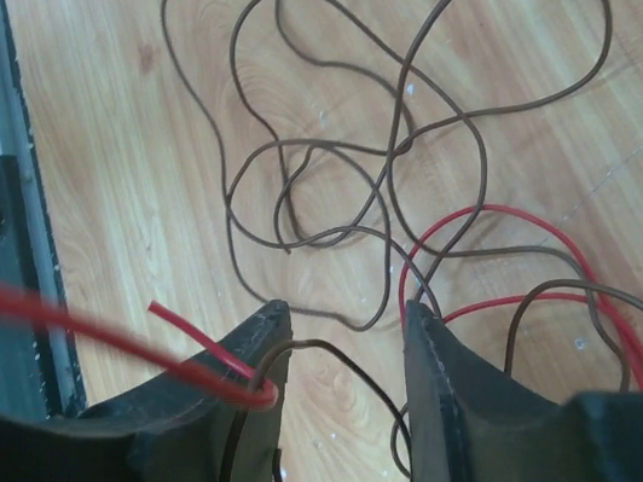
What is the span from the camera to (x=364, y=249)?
0.19 m

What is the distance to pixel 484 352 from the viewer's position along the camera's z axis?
16.3 cm

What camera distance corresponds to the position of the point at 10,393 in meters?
0.34

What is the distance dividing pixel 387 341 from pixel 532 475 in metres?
0.14

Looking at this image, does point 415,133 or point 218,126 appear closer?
point 415,133

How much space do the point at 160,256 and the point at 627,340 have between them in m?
0.21

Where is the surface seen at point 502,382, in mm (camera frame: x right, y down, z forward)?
(31, 24, 85)

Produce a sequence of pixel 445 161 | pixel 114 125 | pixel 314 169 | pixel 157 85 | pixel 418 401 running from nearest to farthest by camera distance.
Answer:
pixel 418 401, pixel 445 161, pixel 314 169, pixel 157 85, pixel 114 125

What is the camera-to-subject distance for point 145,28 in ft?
0.94

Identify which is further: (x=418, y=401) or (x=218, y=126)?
(x=218, y=126)

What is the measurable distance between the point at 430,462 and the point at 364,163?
0.13 metres

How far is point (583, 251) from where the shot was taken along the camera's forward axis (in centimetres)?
14.7

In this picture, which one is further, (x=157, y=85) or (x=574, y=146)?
(x=157, y=85)

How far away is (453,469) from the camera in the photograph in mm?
61

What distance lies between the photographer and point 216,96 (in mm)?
248

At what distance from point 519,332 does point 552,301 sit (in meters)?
0.01

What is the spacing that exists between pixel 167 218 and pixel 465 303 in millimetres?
159

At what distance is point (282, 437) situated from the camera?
0.687 feet

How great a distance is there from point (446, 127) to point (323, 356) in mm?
97

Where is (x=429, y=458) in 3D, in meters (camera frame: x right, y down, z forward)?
(0.018, 0.036, 0.084)

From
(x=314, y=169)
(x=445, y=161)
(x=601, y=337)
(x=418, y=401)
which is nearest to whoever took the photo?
(x=418, y=401)

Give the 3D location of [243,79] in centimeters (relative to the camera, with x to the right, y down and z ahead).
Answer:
(-3.4, -7.3, 23.8)

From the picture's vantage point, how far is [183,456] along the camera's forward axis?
6.3 cm
